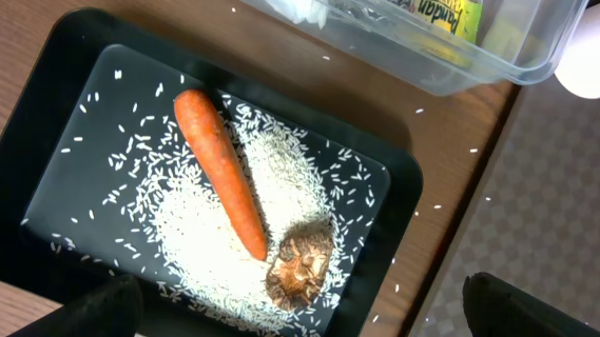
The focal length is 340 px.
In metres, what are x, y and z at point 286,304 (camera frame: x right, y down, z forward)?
(-0.010, 0.102, 0.254)

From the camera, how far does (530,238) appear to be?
28.7 centimetres

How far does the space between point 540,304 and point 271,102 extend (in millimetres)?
215

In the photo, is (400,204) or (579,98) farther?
(579,98)

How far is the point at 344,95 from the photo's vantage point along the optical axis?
279mm

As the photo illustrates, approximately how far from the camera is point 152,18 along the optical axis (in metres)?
0.268

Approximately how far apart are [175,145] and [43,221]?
0.372 feet

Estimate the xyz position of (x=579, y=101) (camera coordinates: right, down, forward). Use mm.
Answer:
(244, -58, 293)

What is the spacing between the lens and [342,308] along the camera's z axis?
0.890 feet

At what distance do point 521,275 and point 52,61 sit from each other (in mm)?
394

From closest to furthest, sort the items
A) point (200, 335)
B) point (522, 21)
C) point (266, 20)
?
point (522, 21), point (200, 335), point (266, 20)

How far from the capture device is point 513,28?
9.17 inches

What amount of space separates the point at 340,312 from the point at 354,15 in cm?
21.7

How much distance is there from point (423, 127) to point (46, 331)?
0.275 metres

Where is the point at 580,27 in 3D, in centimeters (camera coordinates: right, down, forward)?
(22.2, -11.2, 26.7)

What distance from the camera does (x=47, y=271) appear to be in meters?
0.248

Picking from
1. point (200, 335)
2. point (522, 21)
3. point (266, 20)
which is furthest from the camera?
point (266, 20)

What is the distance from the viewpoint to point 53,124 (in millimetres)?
249

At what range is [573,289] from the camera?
291mm

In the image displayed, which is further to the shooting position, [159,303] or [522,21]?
[159,303]

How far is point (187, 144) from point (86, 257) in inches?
4.52

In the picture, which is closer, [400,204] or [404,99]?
[400,204]

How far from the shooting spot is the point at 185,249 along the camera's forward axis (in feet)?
0.870
